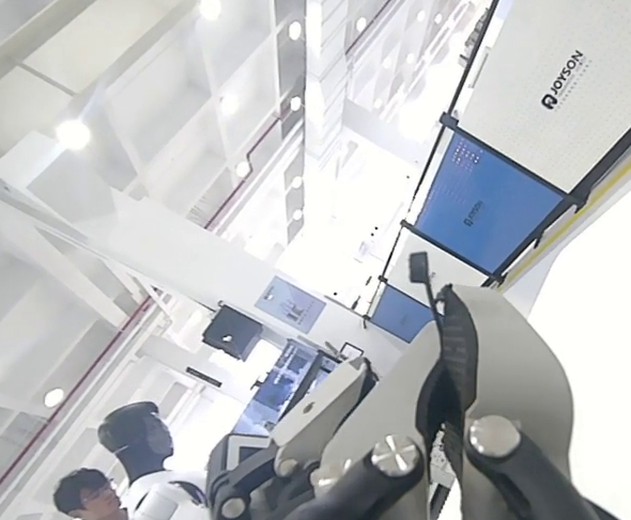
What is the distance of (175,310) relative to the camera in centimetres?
736.8

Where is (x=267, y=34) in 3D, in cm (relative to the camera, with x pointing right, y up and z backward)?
(-46.9, 296.0, -736.2)

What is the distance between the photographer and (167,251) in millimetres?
5768

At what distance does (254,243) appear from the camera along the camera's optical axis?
782.0 centimetres

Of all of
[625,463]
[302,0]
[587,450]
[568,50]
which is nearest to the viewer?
[625,463]

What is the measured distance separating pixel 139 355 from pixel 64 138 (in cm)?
309.3

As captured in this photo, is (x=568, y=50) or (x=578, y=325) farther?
(x=568, y=50)

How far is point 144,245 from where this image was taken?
5.773 meters

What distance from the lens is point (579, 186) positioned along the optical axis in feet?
9.007

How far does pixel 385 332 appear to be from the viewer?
5.483 m

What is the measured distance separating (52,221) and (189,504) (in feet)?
14.713

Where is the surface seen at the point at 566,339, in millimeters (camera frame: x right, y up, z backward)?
(254, -78, -437)

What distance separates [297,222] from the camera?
789.4 centimetres

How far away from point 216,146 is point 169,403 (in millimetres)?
3626

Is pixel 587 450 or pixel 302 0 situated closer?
pixel 587 450

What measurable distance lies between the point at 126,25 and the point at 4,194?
2.051 metres

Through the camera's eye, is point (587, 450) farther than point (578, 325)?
No

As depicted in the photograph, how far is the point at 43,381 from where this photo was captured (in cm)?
714.7

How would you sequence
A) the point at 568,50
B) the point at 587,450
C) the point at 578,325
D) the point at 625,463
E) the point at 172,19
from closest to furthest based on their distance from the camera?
the point at 625,463 < the point at 587,450 < the point at 578,325 < the point at 568,50 < the point at 172,19

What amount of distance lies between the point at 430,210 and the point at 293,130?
183.84 inches

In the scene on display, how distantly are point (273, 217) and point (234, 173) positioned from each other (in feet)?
2.661

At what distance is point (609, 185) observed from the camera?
96.31 inches

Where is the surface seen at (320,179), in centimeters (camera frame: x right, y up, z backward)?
(20.9, 115.2, -769.0)
